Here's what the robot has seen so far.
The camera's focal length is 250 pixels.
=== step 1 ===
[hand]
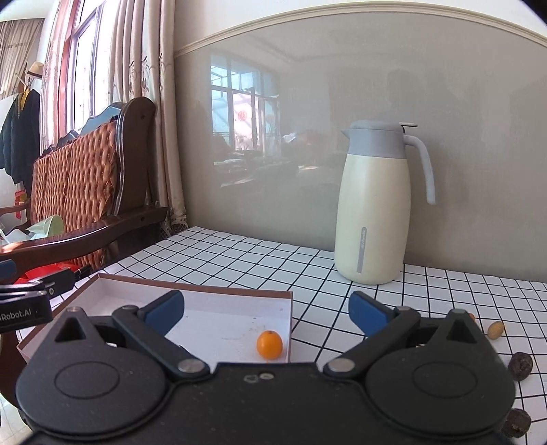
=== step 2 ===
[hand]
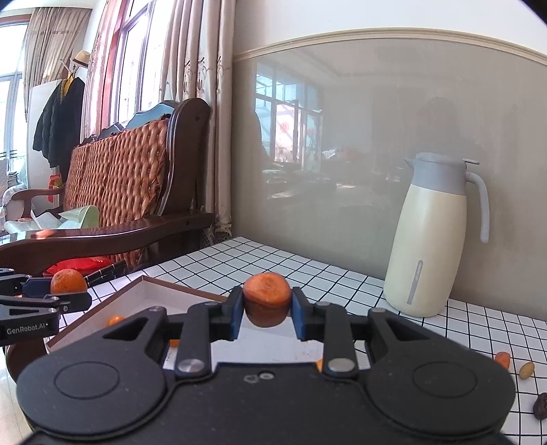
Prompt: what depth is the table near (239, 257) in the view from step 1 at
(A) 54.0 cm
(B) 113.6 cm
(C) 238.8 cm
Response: (A)

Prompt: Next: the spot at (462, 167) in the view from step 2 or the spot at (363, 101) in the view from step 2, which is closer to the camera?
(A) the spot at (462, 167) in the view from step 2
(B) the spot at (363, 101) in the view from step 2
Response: (A)

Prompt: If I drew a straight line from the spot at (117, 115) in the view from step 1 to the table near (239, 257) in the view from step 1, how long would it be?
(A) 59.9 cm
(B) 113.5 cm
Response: (A)

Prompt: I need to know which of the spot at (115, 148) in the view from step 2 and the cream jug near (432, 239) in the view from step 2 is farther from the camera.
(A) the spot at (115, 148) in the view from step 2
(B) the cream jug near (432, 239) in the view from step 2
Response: (A)

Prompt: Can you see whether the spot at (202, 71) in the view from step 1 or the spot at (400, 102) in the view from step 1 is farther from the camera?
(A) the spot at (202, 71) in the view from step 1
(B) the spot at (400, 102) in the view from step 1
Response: (A)

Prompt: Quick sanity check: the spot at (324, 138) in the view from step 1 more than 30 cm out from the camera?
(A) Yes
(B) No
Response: (A)

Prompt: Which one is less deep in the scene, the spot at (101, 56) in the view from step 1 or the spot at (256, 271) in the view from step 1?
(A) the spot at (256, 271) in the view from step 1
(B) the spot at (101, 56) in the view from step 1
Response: (A)

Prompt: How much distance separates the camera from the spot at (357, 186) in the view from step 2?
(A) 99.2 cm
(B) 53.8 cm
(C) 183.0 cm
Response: (B)

